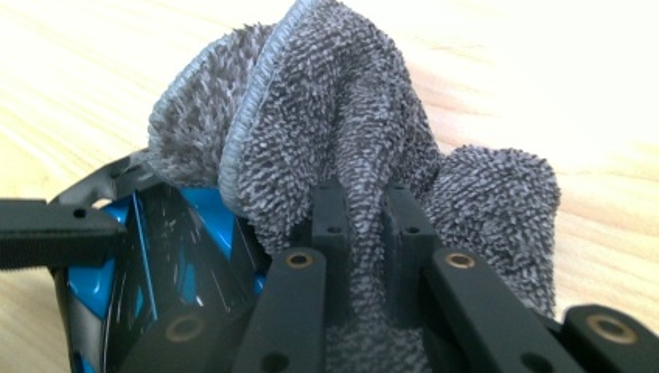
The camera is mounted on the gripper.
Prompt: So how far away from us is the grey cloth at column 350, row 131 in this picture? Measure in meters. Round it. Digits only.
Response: 0.08

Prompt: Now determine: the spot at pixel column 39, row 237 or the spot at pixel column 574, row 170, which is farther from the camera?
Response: spot at pixel column 574, row 170

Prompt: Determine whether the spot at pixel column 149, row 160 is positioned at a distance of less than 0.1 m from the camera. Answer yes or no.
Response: yes

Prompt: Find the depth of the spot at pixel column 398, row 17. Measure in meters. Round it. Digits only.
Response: 0.18

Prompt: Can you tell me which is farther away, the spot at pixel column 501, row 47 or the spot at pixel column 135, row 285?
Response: spot at pixel column 501, row 47

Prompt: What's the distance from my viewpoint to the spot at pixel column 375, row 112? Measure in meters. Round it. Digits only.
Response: 0.08

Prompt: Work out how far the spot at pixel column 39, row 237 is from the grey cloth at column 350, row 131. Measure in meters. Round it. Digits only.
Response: 0.08

